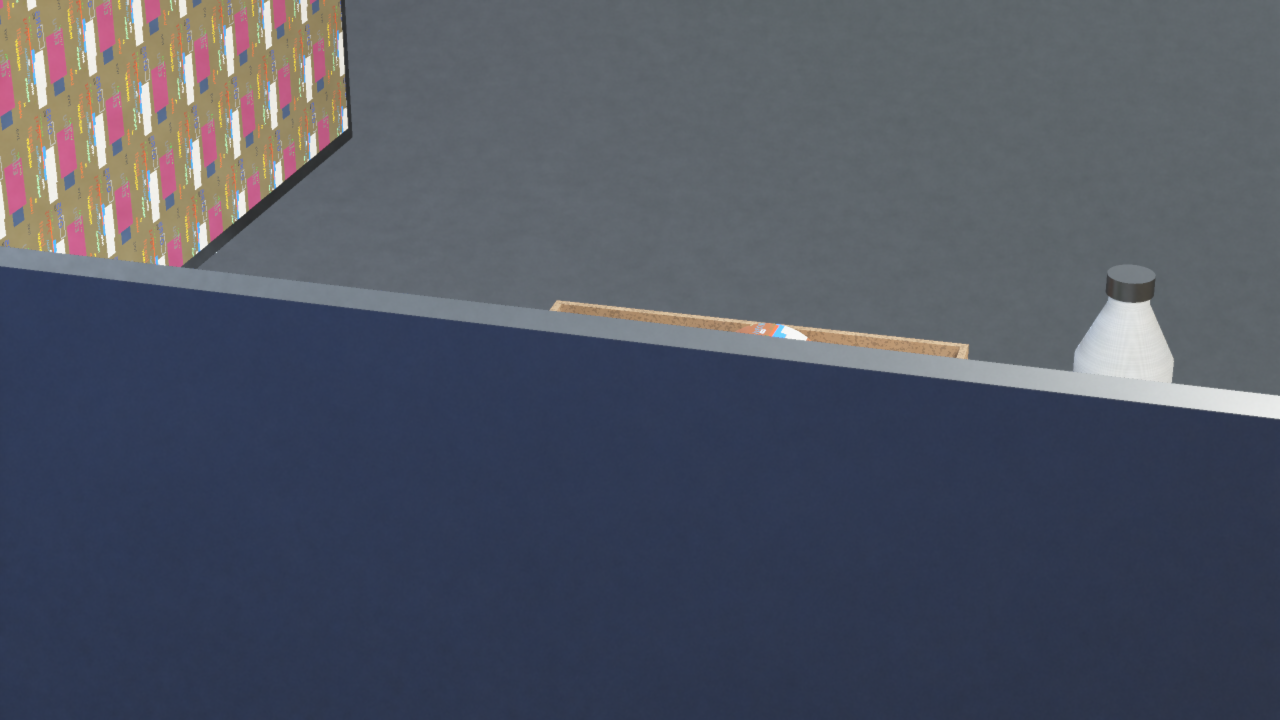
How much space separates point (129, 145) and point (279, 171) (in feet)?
0.771

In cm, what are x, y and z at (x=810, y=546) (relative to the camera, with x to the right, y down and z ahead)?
(7.0, 7.7, 103.1)

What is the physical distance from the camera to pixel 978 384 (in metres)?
0.979

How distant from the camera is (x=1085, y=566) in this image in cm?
99.9

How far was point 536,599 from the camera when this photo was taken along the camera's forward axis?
1080mm

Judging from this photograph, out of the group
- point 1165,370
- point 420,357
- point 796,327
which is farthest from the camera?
point 796,327

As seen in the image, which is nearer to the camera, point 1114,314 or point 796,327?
point 1114,314

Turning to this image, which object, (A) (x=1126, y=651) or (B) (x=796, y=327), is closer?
(A) (x=1126, y=651)

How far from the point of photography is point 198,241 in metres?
1.738

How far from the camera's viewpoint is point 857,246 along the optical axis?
4.468 m

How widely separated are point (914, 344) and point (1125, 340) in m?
0.216

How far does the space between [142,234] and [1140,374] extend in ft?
2.154

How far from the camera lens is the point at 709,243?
176.47 inches

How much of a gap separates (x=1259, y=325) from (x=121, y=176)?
288.7 cm

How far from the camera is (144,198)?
1654mm

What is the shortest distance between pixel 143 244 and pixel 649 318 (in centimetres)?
36.5

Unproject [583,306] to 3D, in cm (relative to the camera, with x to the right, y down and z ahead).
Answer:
(-4.1, -3.9, 180.4)

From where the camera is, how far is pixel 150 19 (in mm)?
1630

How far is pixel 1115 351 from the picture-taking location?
1.565 m

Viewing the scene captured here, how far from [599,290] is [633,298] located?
0.222ft

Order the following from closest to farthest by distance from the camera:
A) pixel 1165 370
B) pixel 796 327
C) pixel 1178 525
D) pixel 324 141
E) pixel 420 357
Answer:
pixel 1178 525, pixel 420 357, pixel 1165 370, pixel 796 327, pixel 324 141

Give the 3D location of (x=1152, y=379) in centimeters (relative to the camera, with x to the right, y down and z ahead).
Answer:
(32.1, 1.2, 156.7)
